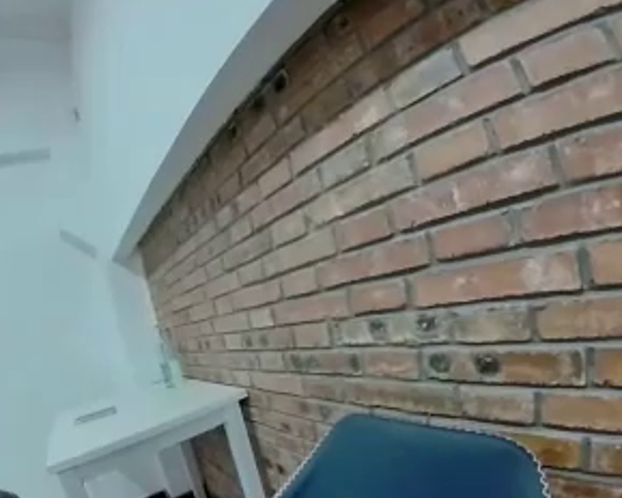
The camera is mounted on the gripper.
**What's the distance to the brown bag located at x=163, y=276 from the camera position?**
I can't spot any brown bag.

**Which of the two, pixel x=485, y=363 or pixel x=259, y=389, is further from the camera?**
pixel x=259, y=389

**depth of pixel x=315, y=130**
roughly 0.620 m

**What's the distance to the chair located at x=422, y=471 from the camera position?**
roughly 0.308 m

